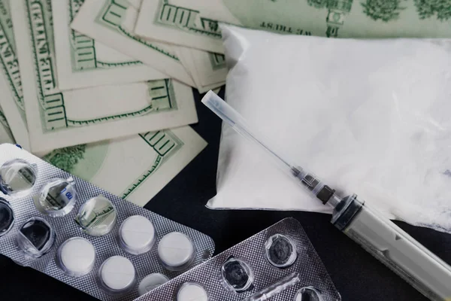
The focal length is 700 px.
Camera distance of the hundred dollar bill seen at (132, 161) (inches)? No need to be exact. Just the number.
10
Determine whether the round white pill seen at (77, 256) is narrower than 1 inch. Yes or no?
Yes
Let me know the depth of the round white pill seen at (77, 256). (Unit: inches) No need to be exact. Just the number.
9
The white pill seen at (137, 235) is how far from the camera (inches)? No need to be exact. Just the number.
10
